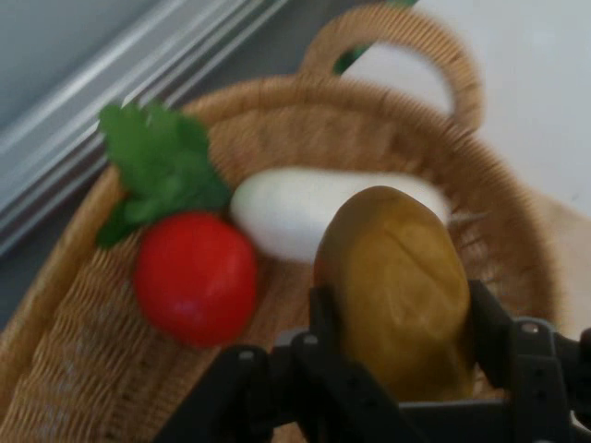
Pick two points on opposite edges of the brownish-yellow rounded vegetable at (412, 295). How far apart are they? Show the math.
Physical span ~ 4.2 cm
Endpoints: (338, 329), (465, 272)
Apparent span = sqrt((465 - 338)**2 + (329 - 272)**2) = 139 px
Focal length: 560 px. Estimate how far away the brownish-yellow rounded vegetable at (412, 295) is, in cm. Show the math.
Depth = focal length * physical span / apparent span = 560 * 4.2 / 139 = 16.9 cm
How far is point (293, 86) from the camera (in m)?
0.33
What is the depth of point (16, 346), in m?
0.27
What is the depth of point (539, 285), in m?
0.29
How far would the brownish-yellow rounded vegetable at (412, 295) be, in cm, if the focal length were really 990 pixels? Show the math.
Depth = focal length * physical span / apparent span = 990 * 4.2 / 139 = 29.9 cm
